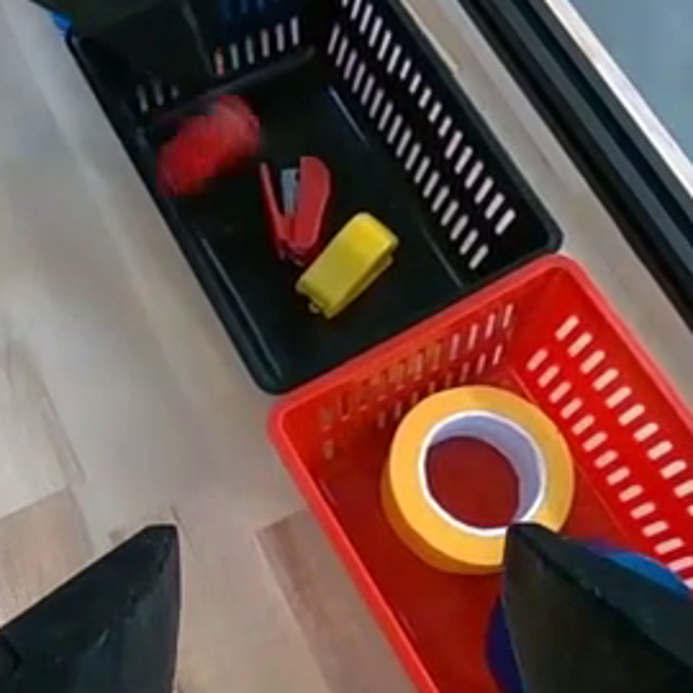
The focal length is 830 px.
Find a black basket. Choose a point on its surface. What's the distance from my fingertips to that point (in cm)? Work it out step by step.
Where the fingertips would meet: pixel (350, 554), depth ≈ 10.9 cm
Black basket: pixel (324, 55), depth ≈ 34.6 cm
Forward = object depth - fingertip depth = 34.6 - 10.9 = 23.7 cm
Right of the fingertips ≈ 1.2 cm
Down from the fingertips ≈ -16.8 cm
Distance = sqrt(forward^2 + right^2 + down^2) = sqrt(23.7^2 + 1.2^2 + (-16.8)^2) = 29.1 cm
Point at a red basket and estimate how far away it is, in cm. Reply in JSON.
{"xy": [535, 340], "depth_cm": 29.3}
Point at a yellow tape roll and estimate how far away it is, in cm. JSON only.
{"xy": [483, 414], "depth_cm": 28.0}
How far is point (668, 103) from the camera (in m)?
1.360
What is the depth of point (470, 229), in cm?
30.8
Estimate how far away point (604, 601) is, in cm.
8.0
